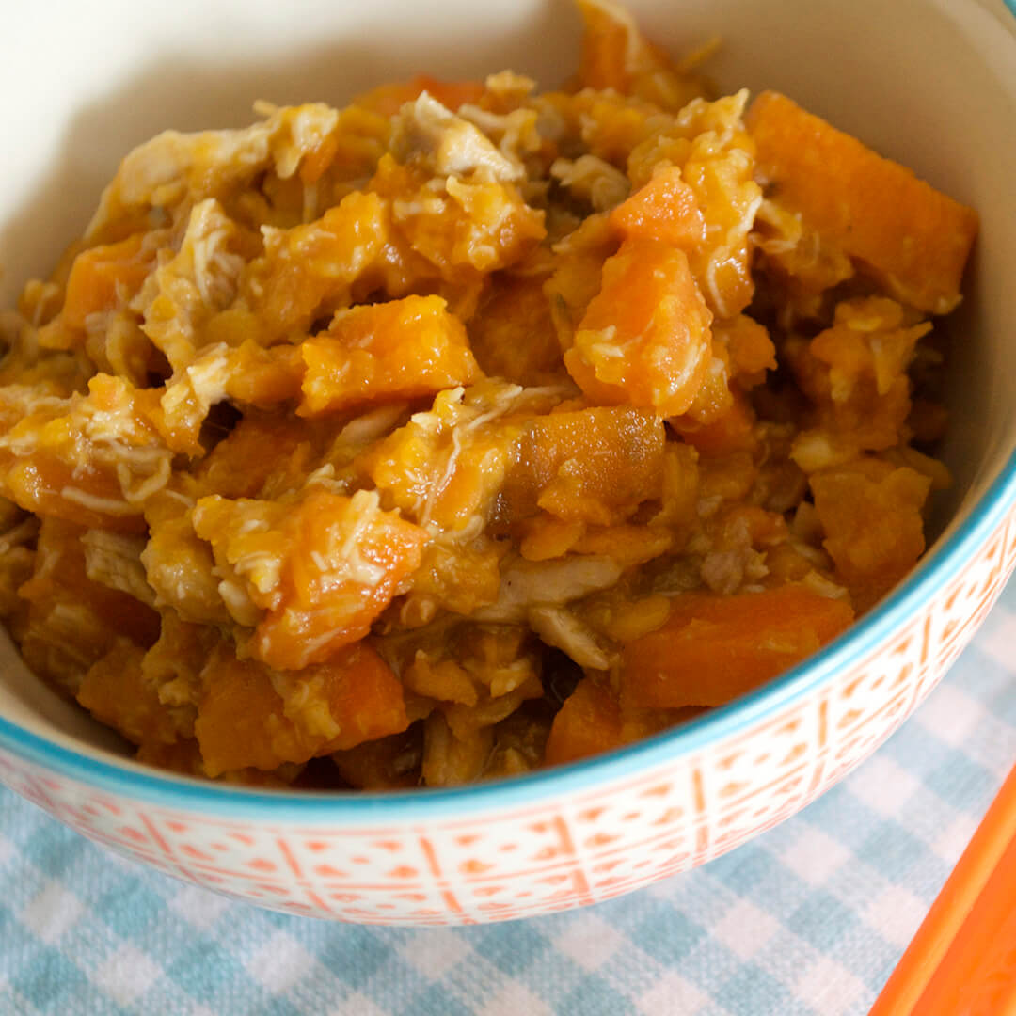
the chunk of butternut squash at (726,646) len ... 2.7 cm
the sweet potato chunk at (308,568) span across ... 2.2 cm
